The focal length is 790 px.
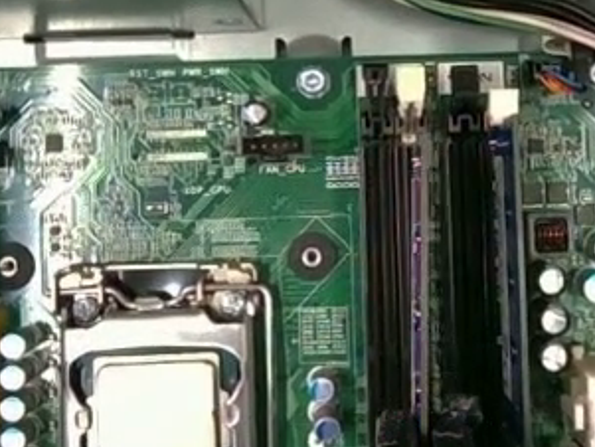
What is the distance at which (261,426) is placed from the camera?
0.652 ft

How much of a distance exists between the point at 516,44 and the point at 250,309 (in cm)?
9.4

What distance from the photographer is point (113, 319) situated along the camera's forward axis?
0.197 meters

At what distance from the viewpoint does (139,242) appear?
0.200 meters

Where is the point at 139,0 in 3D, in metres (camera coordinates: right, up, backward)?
(-0.034, 0.048, -0.168)

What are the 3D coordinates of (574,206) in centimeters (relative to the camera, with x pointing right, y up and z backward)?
(6.8, 0.4, -18.9)

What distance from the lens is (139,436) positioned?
7.77 inches

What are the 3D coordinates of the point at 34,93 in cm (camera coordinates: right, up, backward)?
(-6.6, 3.3, -20.1)

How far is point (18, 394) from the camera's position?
0.201 m

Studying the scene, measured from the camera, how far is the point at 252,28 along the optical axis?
0.654ft

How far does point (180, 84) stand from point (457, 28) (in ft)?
0.237

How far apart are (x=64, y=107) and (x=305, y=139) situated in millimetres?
61

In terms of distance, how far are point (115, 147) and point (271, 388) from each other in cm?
7.1

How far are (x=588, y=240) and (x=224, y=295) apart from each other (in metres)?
0.090

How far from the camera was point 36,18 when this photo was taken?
0.187 metres

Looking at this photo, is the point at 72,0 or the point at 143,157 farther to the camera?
the point at 143,157

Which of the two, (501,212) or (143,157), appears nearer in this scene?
(501,212)

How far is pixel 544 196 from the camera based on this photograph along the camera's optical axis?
0.623 feet

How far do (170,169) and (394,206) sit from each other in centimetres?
5.7

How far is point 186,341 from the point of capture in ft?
0.643
